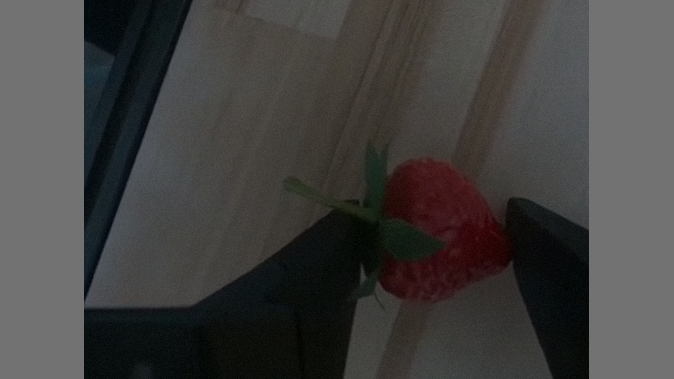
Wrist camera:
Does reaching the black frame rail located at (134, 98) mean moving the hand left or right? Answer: For alignment with the black frame rail located at (134, 98), the direction of travel is left.
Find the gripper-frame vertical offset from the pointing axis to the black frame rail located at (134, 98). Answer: In the gripper frame, the vertical correction needed to align with the black frame rail located at (134, 98) is 0.8 inches up.
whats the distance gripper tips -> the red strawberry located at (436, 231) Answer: From the fingertips, the distance to the red strawberry located at (436, 231) comes to 0.5 inches.
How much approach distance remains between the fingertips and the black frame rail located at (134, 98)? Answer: The gripper's remaining advance to be level with the black frame rail located at (134, 98) is 1.4 inches.
